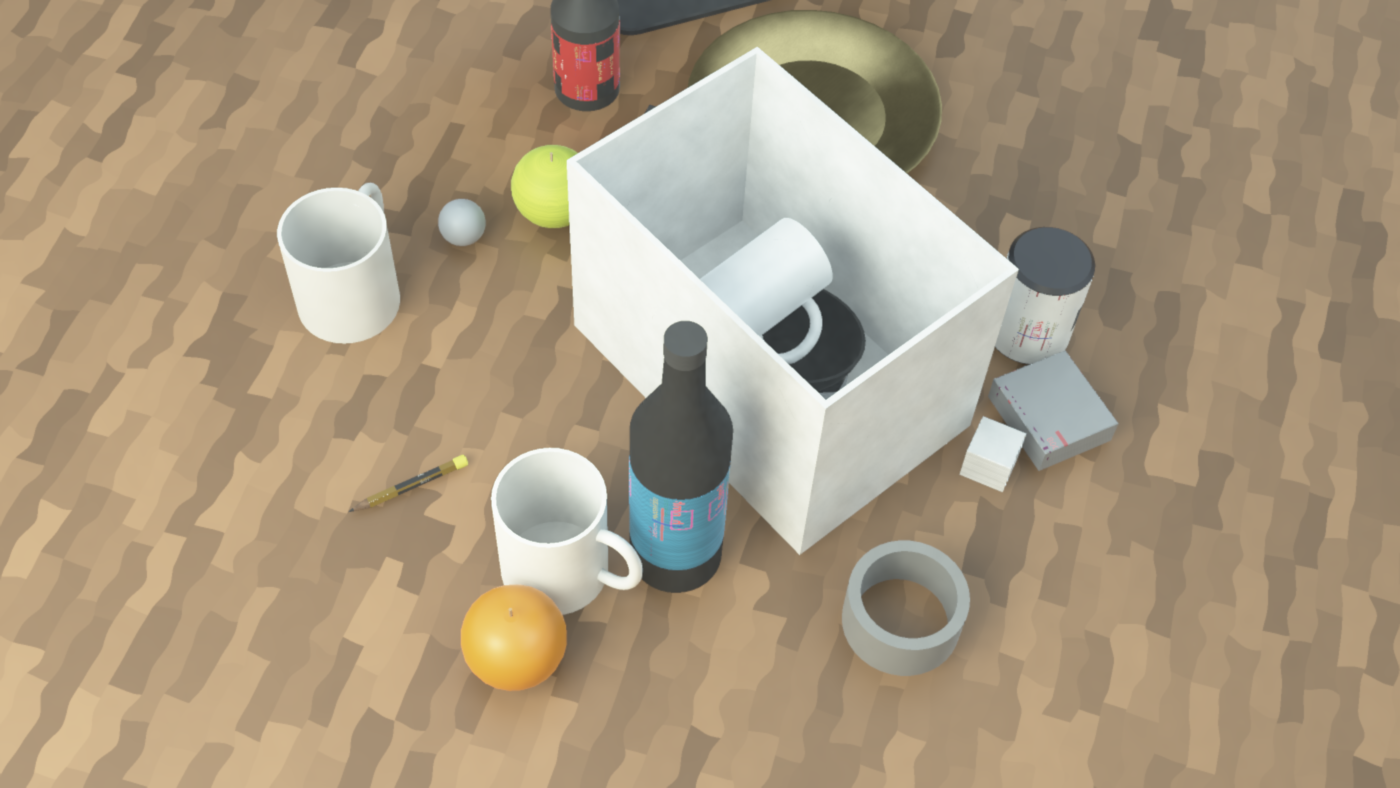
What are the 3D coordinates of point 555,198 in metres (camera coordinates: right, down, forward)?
(-0.130, -0.176, 1.514)

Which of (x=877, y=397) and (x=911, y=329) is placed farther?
(x=911, y=329)

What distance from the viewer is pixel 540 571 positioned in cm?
128.5

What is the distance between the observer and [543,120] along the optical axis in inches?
64.62

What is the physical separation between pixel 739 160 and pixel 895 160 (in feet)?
0.620

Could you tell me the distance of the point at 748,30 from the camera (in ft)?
5.551

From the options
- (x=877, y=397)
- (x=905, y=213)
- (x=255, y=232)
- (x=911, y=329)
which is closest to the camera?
(x=877, y=397)

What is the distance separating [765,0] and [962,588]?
0.712 metres

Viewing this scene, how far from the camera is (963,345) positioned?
1310 millimetres

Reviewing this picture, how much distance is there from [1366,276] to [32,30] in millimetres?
1319

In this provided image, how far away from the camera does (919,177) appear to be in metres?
1.617

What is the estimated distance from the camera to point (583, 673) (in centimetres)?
132.0

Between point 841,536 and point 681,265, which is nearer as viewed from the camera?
point 681,265

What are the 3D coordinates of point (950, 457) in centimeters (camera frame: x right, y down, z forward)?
(21.5, 5.4, 144.2)

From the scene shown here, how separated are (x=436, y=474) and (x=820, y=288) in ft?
1.165

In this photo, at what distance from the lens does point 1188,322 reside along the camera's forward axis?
1.531 m

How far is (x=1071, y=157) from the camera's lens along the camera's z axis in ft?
5.374
